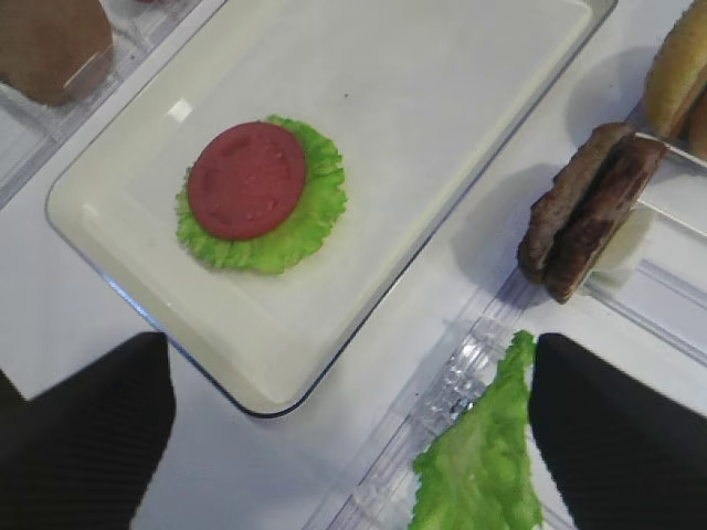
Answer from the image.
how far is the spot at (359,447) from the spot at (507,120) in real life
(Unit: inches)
9.1
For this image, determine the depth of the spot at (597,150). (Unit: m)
0.247
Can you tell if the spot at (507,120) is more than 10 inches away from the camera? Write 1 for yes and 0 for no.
1
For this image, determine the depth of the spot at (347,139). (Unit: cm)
38.2
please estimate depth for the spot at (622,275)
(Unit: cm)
27.6
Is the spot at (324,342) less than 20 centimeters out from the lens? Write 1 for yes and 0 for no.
0
